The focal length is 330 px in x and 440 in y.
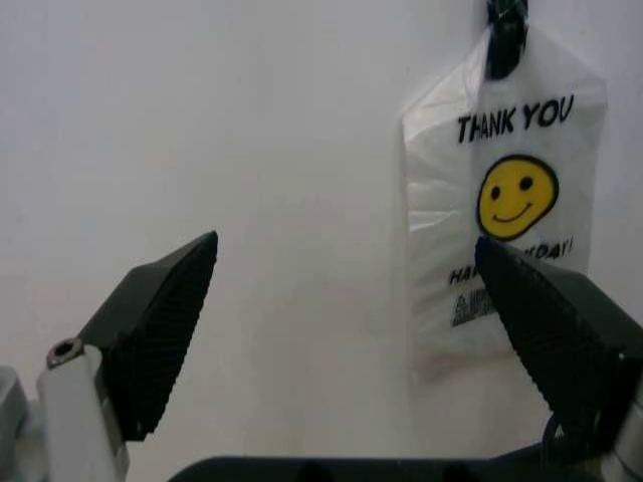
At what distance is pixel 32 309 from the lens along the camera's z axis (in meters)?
0.394

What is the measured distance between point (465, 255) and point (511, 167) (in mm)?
112

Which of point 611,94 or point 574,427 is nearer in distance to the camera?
point 574,427

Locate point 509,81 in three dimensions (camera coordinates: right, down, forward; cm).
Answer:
(25.3, -16.1, 43.0)

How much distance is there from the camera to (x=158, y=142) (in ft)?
1.243

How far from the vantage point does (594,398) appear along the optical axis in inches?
2.91

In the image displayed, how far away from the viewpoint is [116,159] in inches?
14.77

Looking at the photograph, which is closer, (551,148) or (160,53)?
(160,53)

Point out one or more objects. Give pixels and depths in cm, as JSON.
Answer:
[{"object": "garbage bag", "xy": [502, 211], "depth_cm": 44.7}]

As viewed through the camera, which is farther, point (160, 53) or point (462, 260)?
point (462, 260)

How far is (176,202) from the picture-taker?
0.396 m

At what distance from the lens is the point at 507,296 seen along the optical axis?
0.344 ft

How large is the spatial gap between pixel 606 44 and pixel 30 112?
2.379 feet

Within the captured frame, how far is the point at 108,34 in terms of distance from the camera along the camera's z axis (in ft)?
1.145

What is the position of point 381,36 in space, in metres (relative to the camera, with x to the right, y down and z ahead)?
(0.076, -0.189, 0.396)

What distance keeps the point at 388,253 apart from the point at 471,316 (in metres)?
0.145

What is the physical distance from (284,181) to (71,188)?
246 millimetres

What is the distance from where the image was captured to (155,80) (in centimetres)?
36.5
